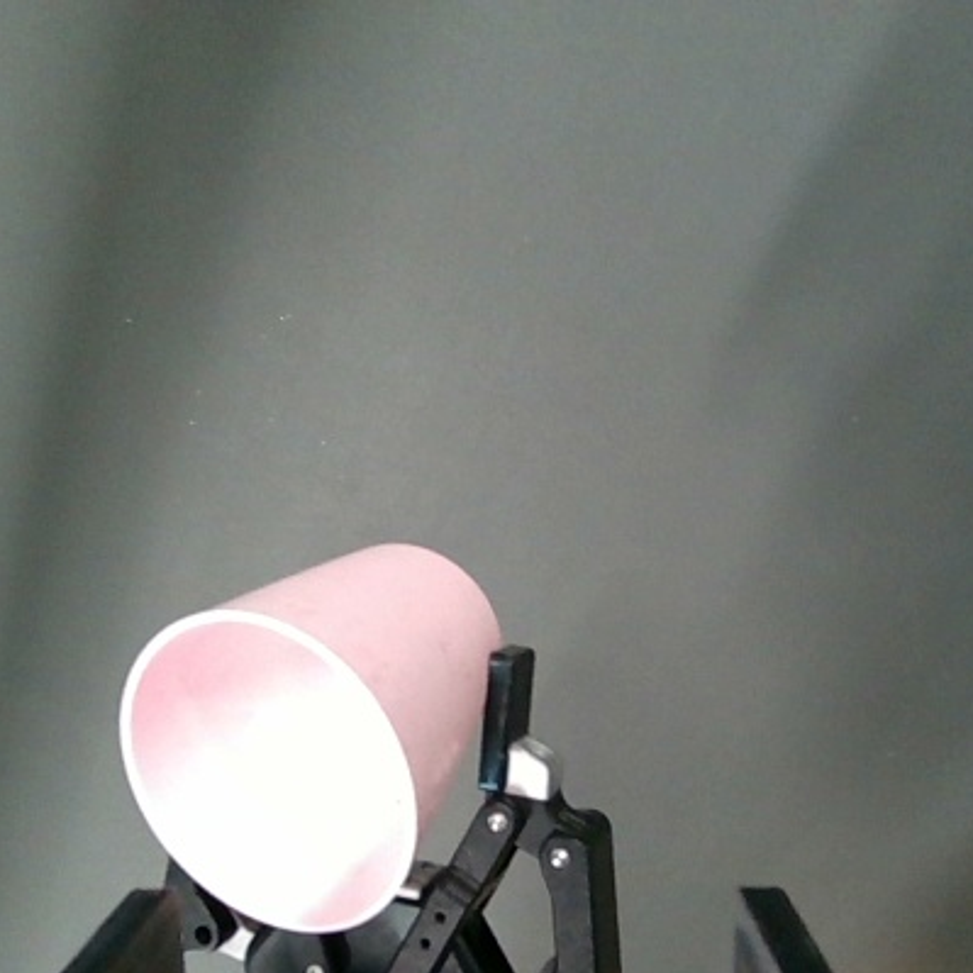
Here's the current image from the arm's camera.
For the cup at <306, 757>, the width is 8.7 cm.
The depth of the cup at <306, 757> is 29.2 cm.
